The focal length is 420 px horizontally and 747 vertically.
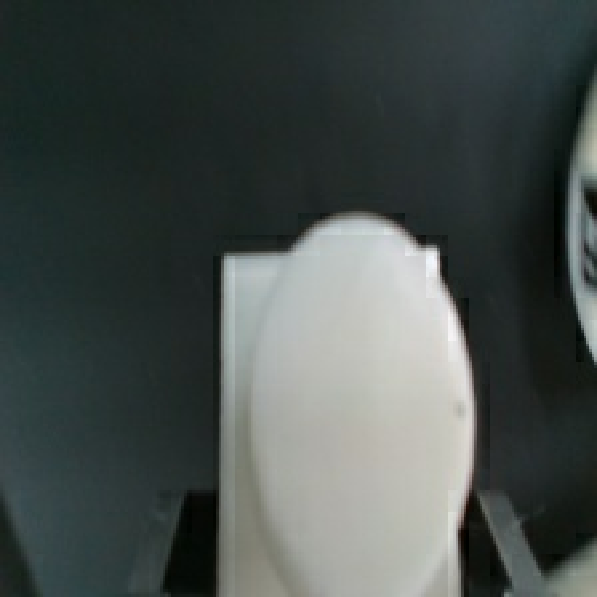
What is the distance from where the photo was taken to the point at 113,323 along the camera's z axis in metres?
0.16

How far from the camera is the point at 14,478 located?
0.17 meters

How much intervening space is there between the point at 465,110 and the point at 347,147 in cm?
4.0

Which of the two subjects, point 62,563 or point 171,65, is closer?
point 171,65

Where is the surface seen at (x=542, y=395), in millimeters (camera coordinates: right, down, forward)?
(86, 21, 152)

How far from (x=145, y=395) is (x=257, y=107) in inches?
2.97

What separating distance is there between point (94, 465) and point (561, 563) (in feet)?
0.59

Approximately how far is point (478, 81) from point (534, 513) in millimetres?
92

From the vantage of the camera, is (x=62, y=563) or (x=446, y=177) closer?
(x=446, y=177)

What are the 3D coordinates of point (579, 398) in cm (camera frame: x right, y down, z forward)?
(9.9, 2.1, 15.1)

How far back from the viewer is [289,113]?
5.83 inches

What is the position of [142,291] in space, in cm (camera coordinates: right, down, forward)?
(-6.0, 0.0, 15.9)

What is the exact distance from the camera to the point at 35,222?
0.16 meters

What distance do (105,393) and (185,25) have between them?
0.08m

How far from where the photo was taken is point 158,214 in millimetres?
155

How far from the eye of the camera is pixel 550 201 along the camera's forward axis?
0.14 meters

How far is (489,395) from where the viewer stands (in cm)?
15.4

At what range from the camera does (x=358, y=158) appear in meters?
0.15

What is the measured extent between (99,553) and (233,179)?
10.2 cm

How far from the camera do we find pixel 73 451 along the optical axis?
167mm

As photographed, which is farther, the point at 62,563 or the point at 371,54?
the point at 62,563
